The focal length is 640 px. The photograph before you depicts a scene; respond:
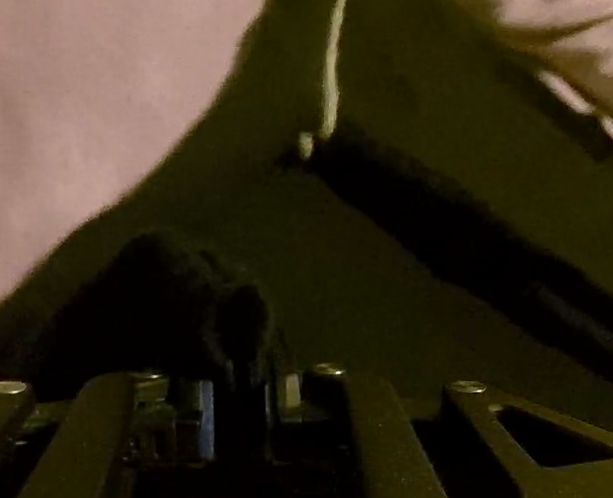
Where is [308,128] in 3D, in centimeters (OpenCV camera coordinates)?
(0.1, -5.3, 28.0)

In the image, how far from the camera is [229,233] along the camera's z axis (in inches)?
9.90

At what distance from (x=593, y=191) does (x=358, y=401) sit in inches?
15.77

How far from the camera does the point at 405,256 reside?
31.3 cm

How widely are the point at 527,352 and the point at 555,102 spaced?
0.244 metres

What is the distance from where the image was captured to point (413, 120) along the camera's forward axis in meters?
0.318

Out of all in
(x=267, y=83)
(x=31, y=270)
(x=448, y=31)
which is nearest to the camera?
(x=31, y=270)

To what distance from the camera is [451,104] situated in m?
0.357

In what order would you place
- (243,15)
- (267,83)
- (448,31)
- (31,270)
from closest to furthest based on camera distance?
(31,270), (267,83), (243,15), (448,31)

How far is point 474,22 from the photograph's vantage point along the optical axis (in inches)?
19.23

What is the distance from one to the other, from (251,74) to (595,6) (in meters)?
0.396

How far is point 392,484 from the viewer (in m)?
0.073

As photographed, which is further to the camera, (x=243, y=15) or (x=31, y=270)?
(x=243, y=15)

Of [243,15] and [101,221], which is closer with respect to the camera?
[101,221]

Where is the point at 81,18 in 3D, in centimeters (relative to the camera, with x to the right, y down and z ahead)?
(-10.3, -10.6, 26.9)

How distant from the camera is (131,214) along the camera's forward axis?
0.209 metres

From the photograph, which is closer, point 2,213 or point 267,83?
point 2,213

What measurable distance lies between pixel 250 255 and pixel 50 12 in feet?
0.470

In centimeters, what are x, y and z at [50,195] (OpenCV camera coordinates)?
(-9.2, -1.9, 21.8)

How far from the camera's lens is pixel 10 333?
7.06 inches

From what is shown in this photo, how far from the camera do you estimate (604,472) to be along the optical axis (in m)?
0.072

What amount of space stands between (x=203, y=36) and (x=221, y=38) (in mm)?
11

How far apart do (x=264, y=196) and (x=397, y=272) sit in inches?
3.03
